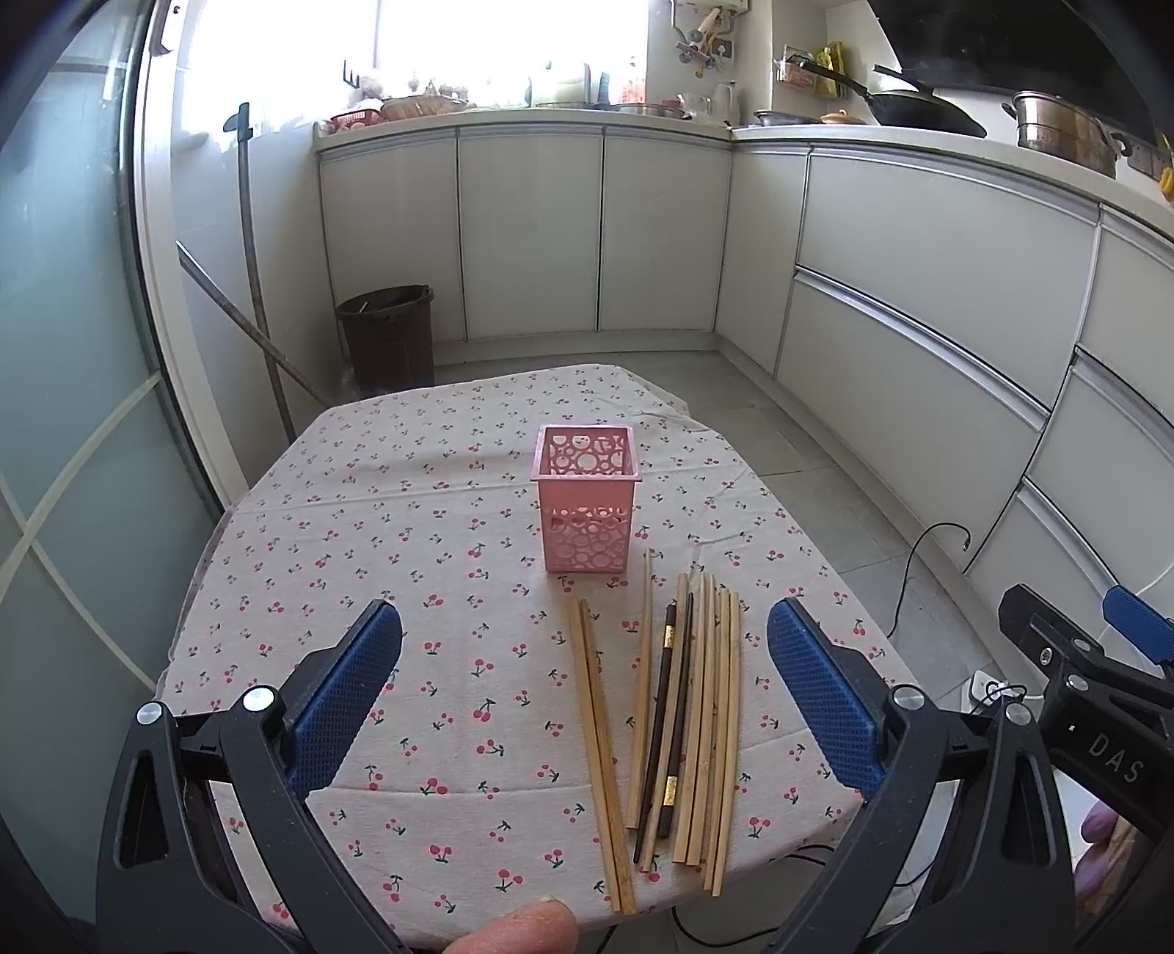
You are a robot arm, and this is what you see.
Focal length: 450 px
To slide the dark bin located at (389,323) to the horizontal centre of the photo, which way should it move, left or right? right
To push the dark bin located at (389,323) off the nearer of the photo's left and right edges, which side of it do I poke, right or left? right
